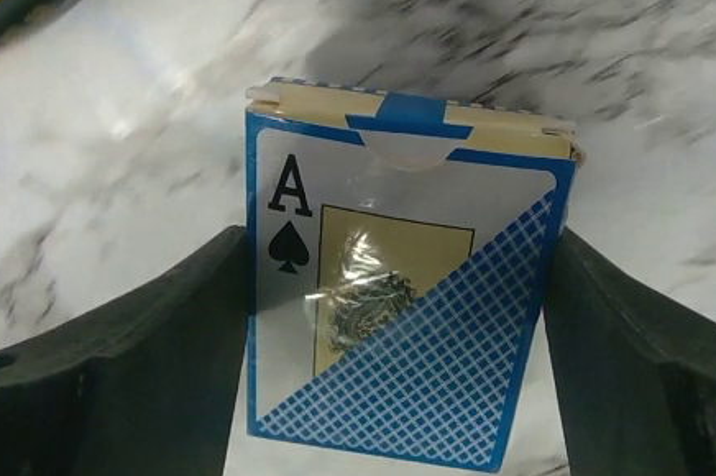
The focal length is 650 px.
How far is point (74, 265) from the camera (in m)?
0.18
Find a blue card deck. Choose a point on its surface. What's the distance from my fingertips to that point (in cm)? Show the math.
Where the fingertips would meet: pixel (403, 241), depth ≈ 14.9 cm
Blue card deck: pixel (399, 317), depth ≈ 13.8 cm
Ahead = object depth − fingertip depth = 13.8 − 14.9 = -1.1 cm
Right of the fingertips ≈ 0.0 cm
Down from the fingertips ≈ 1.5 cm
Total distance = √(ahead² + right² + down²) = √((-1.1)² + 0.0² + 1.5²) = 1.9 cm
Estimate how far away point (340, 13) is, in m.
0.15
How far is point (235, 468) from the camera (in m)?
0.21
